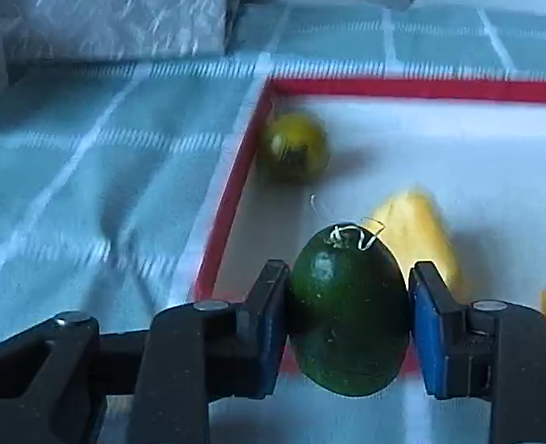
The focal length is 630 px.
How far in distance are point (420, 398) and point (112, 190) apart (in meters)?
0.186

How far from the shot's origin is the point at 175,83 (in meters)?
0.421

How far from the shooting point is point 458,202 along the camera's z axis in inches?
11.42

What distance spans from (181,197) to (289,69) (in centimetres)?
16.4

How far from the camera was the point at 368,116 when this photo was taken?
1.140 ft

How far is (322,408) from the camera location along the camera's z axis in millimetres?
203

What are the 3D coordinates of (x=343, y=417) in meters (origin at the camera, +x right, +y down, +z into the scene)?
(0.022, 0.064, 0.200)

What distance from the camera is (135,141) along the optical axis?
13.97 inches

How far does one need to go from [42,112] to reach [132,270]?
0.600ft

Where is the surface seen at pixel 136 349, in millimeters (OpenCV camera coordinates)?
(-23, 21, 102)

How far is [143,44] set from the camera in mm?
438

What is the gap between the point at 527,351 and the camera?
0.284ft

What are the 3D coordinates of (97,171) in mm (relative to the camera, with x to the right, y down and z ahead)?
(-94, -25, 329)

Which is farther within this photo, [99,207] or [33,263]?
[99,207]

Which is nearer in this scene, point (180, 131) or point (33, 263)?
point (33, 263)

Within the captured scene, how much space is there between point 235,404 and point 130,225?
0.379ft

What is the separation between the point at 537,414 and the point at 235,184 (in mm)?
201

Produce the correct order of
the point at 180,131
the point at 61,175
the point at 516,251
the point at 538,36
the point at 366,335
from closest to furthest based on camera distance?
the point at 366,335, the point at 516,251, the point at 61,175, the point at 180,131, the point at 538,36

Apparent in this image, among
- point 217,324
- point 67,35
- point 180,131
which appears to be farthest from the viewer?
point 67,35

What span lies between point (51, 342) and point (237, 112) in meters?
0.299

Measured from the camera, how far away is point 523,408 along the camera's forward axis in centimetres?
7.3

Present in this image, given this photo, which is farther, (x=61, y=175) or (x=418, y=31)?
(x=418, y=31)

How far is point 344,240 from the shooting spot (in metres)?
0.133
